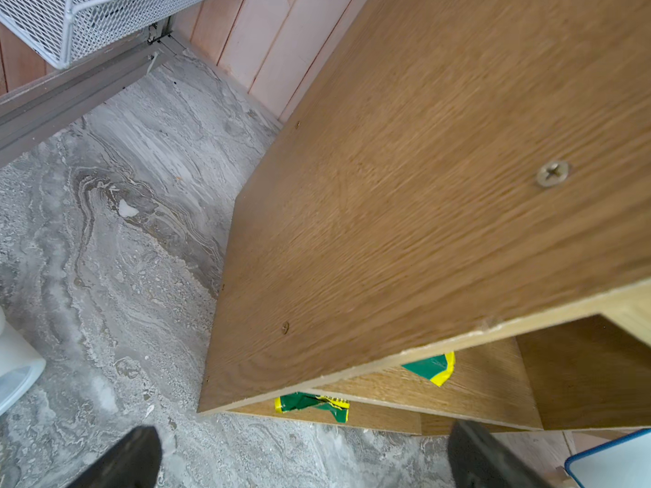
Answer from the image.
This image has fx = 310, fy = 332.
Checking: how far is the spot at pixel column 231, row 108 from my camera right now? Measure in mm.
502 millimetres
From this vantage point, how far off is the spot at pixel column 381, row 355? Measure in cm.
12.5 centimetres
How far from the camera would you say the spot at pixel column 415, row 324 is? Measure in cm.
11.8 centimetres
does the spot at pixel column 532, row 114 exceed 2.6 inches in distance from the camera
yes
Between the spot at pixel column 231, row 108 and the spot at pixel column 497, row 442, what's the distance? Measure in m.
0.529 metres
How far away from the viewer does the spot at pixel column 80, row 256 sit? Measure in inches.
11.0 inches
